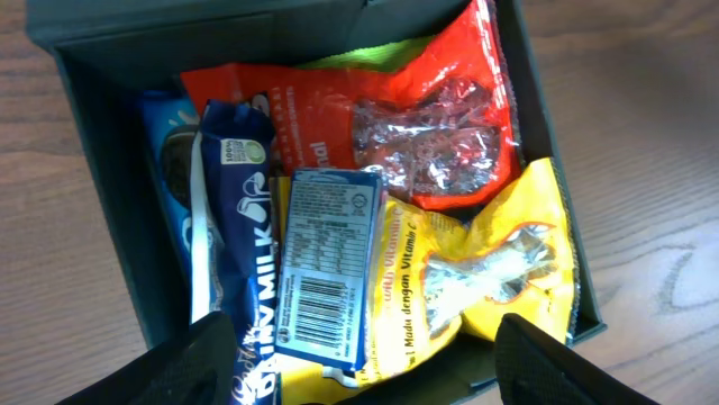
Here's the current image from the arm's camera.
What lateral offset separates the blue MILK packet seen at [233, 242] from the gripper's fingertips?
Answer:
Left by 0.052 meters.
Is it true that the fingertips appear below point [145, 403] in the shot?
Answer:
No.
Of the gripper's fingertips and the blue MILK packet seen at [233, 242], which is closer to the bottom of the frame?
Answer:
The gripper's fingertips.
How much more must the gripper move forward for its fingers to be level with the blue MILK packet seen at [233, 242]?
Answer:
About 0.056 meters.
